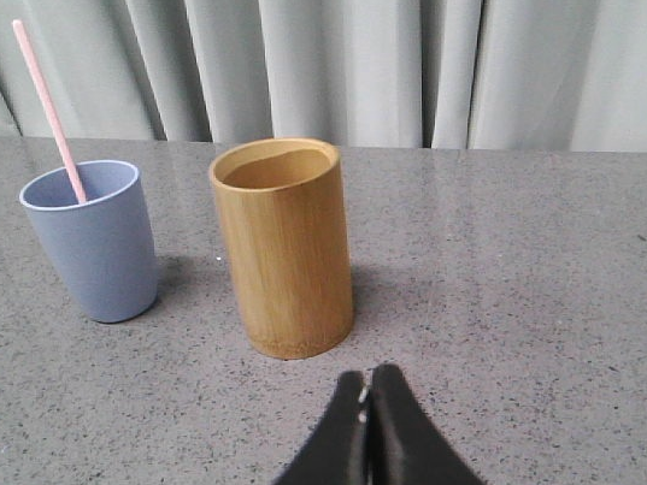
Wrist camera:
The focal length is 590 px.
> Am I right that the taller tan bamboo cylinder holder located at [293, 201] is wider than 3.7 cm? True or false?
true
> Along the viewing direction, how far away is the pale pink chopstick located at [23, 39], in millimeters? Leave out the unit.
395
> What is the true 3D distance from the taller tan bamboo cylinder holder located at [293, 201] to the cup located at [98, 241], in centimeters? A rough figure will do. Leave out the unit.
15
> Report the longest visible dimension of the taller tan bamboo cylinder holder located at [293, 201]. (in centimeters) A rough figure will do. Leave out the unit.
15
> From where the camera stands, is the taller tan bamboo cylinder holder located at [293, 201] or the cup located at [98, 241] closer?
taller tan bamboo cylinder holder
